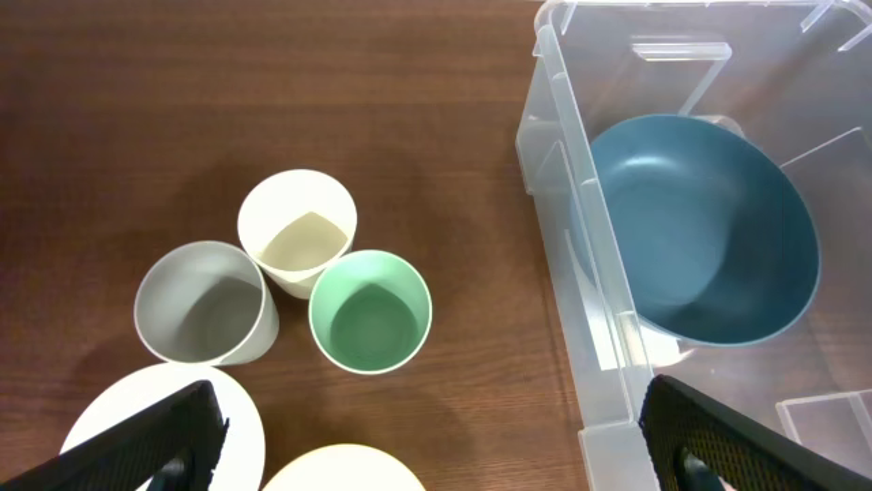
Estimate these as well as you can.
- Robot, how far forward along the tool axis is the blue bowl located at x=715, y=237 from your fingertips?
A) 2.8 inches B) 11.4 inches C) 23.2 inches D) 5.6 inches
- B) 11.4 inches
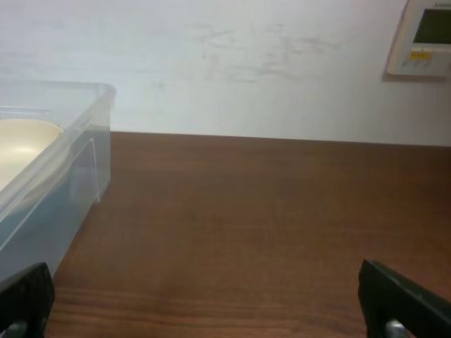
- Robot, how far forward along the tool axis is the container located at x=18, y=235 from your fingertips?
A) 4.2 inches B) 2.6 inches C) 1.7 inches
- A) 4.2 inches
